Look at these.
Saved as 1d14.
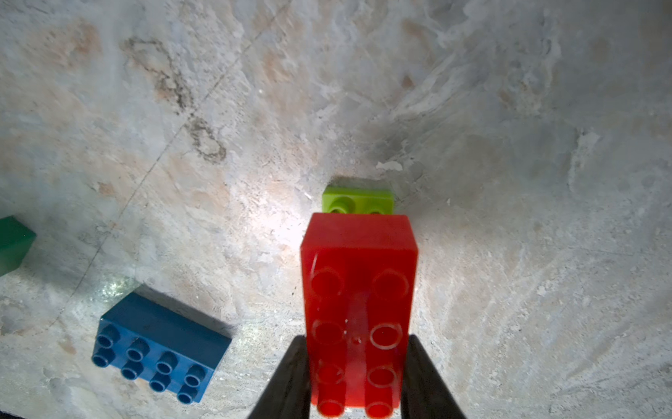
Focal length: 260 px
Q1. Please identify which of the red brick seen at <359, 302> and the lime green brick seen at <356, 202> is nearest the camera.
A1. The red brick

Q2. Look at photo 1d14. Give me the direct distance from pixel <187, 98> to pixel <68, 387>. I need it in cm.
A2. 21.5 cm

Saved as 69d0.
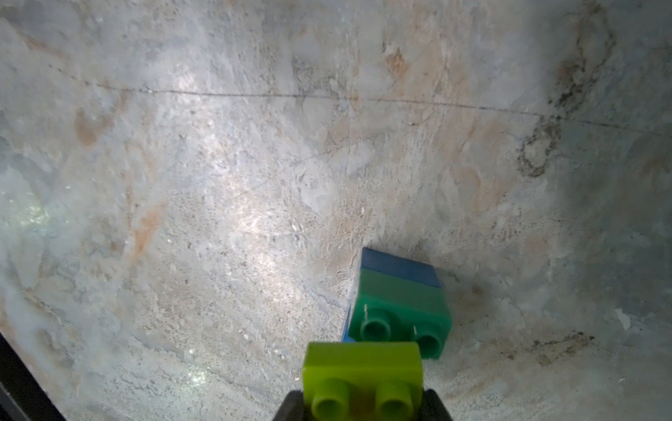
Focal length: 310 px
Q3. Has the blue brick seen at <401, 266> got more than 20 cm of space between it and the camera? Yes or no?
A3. No

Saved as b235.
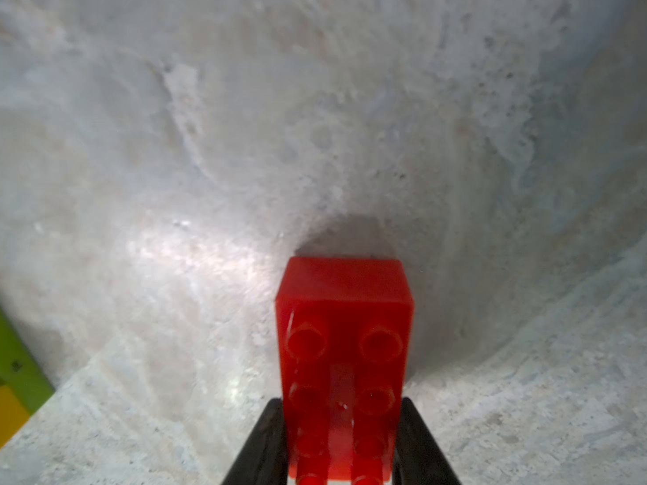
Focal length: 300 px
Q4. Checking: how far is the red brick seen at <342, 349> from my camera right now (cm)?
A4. 7.2 cm

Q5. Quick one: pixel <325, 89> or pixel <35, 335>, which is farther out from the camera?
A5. Pixel <35, 335>

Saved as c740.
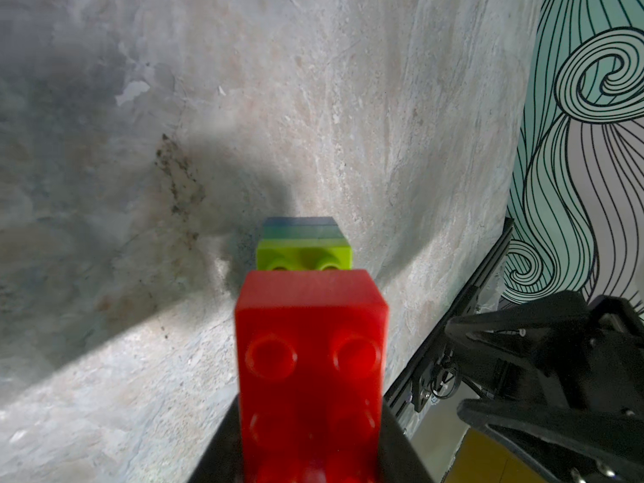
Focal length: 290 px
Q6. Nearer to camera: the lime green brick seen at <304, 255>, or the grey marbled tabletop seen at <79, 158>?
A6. The grey marbled tabletop

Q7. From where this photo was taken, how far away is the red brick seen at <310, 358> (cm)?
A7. 6.4 cm

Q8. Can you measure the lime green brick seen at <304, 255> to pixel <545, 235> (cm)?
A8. 62.7 cm

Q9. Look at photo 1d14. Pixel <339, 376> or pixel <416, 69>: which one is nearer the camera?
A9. Pixel <339, 376>

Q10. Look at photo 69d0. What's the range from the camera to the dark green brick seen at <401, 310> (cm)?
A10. 10.2 cm

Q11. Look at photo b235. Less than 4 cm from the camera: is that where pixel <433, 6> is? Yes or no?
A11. No

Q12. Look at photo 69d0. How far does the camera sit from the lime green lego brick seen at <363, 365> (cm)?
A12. 7.6 cm

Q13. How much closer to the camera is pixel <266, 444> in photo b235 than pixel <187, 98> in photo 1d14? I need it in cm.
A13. 3.6 cm

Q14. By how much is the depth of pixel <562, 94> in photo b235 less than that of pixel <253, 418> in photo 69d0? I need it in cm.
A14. 9.7 cm

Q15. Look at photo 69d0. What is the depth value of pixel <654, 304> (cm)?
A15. 12.6 cm

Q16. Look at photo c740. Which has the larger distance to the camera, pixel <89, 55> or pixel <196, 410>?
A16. Pixel <196, 410>

